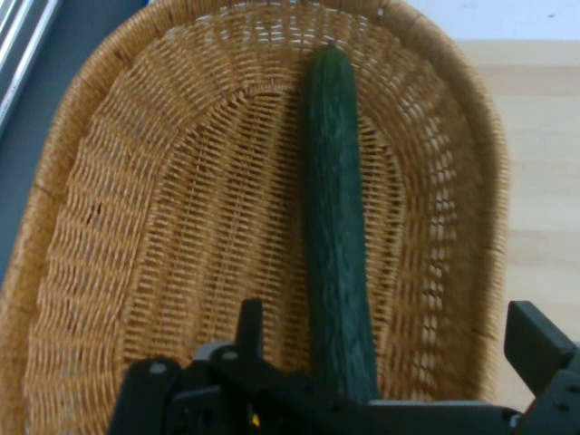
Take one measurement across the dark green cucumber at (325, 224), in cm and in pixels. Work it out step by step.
True span ≈ 3.5 cm
Opposite edges: (304, 226), (363, 222)
Span in pixels = √((363 - 304)² + (226 - 222)²) = 59 px
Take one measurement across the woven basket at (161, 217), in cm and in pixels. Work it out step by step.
True span ≈ 26.2 cm
Opposite edges: (24, 217), (505, 217)
Span in pixels = 505 - 24 = 481 px
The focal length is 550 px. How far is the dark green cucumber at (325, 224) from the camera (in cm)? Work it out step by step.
Depth = focal length · true span / span in pixels = 550 · 3.5 / 59 = 32.6 cm
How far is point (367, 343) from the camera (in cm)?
30.4
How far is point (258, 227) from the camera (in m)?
0.365
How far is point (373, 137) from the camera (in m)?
0.373
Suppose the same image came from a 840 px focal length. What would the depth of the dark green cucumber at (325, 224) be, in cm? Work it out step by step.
Depth = focal length · true span / span in pixels = 840 · 3.5 / 59 = 49.8 cm
